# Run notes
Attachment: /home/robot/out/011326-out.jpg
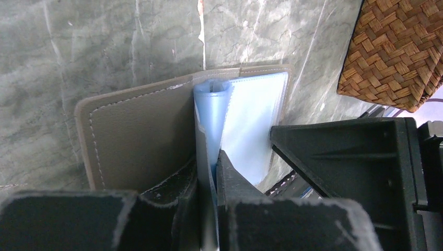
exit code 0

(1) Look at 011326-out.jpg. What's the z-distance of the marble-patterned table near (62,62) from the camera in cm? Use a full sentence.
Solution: Looking through the camera, the marble-patterned table near (62,62) is about 8.4 cm away.
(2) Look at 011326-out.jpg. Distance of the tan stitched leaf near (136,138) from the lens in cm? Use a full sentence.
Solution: Seen from the camera, the tan stitched leaf near (136,138) lies at a depth of 11.3 cm.
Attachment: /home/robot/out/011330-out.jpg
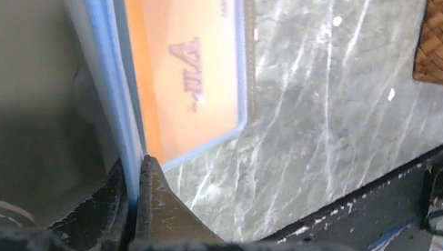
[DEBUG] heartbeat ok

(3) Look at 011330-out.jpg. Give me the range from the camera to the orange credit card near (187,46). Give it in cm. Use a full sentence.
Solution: From the lens, the orange credit card near (187,46) is about 16.3 cm away.
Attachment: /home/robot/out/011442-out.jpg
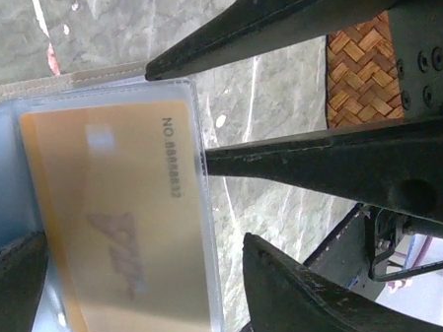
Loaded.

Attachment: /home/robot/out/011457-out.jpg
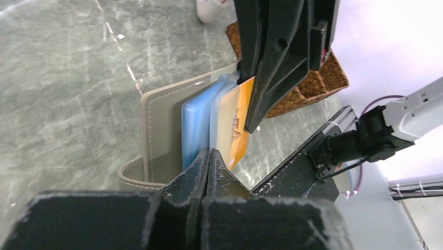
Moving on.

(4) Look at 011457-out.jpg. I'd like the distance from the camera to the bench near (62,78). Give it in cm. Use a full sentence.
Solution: Along the camera's viewing axis, the bench near (62,78) is 21.8 cm out.
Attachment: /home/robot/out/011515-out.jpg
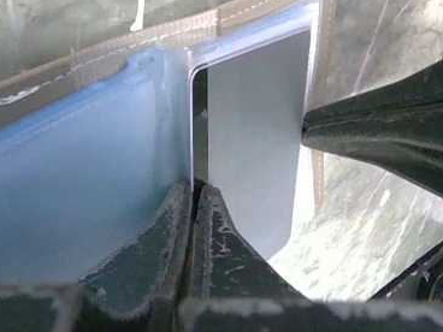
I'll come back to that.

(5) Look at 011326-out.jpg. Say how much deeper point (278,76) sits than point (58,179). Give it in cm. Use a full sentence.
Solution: Depth-wise, point (278,76) exceeds point (58,179) by 7.2 cm.
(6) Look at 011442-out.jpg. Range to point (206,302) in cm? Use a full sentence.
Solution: The camera depth at point (206,302) is 13.5 cm.
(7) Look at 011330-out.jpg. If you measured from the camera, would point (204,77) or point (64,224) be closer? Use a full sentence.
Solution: Comparing point (204,77) with point (64,224), the nearer to the camera is point (64,224).
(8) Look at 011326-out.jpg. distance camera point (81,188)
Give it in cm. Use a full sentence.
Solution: Measured from the camera, point (81,188) is 10.8 cm away.
